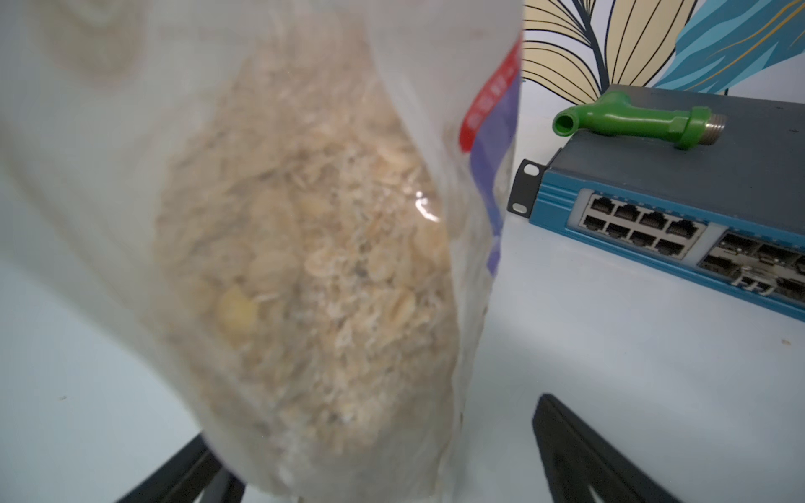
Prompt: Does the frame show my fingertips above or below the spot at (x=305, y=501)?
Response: above

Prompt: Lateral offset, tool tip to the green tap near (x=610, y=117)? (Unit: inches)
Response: right: 6.8

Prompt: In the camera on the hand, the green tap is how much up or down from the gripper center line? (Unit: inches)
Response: up: 2.9

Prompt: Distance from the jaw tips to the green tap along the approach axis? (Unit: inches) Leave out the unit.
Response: 7.4

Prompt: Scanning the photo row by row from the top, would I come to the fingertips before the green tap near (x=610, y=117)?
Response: no

